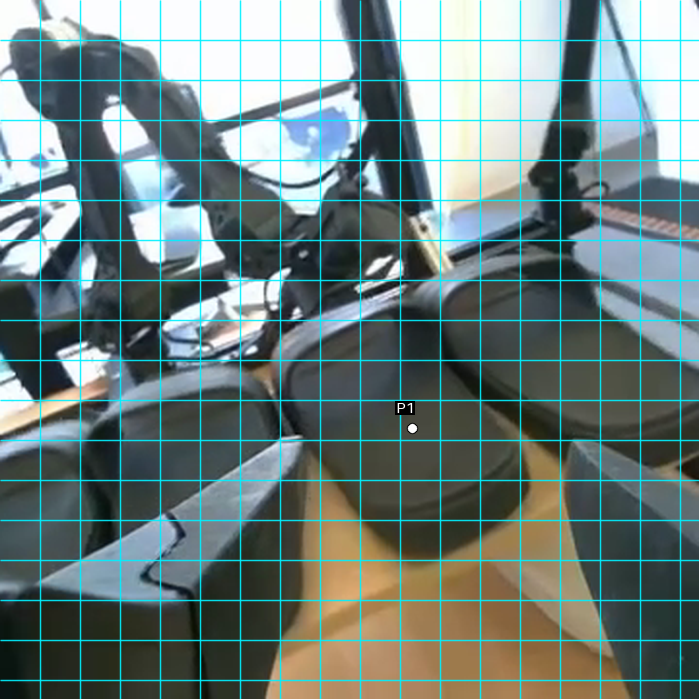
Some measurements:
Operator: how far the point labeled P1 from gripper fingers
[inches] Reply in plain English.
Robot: 7.7 in, roughly.
